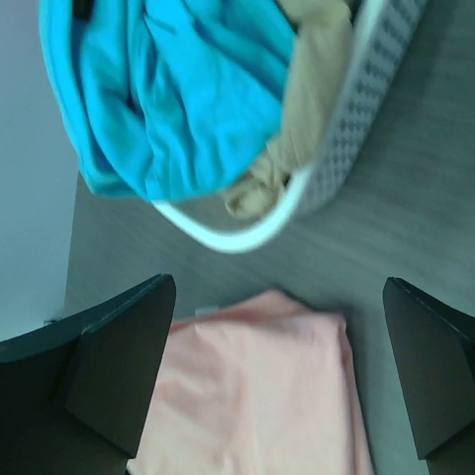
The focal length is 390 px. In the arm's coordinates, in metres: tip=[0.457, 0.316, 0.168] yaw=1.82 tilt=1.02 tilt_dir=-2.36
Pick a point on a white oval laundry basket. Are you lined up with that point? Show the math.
White oval laundry basket: at (386, 22)
Going straight down, the gripper lands at: (417, 256)
Gap right in the picture ≈ 0.011 m (measured in the arm's xy plane; from this camera angle, the point appears left of the landing spot)
Gap up in the picture ≈ 0.121 m
Picture right, in the arm's axes = (cos(yaw), sin(yaw)) = (cos(1.82), sin(1.82)) = (-0.247, 0.969)
Picture up, in the arm's axes = (-sin(yaw), cos(yaw)) = (-0.969, -0.247)
Move = gap right × picture right + gap up × picture up = 0.011 × (-0.247, 0.969) + 0.121 × (-0.969, -0.247) = (-0.120, -0.019) m
Target = tip + move = (0.457, 0.316) + (-0.120, -0.019) = (0.337, 0.297) m
Length of the move = √((-0.120)² + (-0.019)²) = 0.121 m
Lined up (within 0.02 m)? 0.121 ≥ 0.02, so no
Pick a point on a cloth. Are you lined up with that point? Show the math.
Cloth: at (254, 396)
Going straight down, the gripper lands at: (417, 256)
Gap right in the picture ≈ -0.160 m
Gap up in the picture ≈ -0.149 m
Picture right, in the arm's axes = (cos(yaw), sin(yaw)) = (cos(1.82), sin(1.82)) = (-0.247, 0.969)
Picture up, in the arm's axes = (-sin(yaw), cos(yaw)) = (-0.969, -0.247)
Move = gap right × picture right + gap up × picture up = -0.160 × (-0.247, 0.969) + (-0.149) × (-0.969, -0.247) = (0.184, -0.118) m
Target = tip + move = (0.457, 0.316) + (0.184, -0.118) = (0.641, 0.198) m
Length of the move = √(0.184² + (-0.118)²) = 0.219 m
Lined up (within 0.02 m)? 0.219 ≥ 0.02, so no
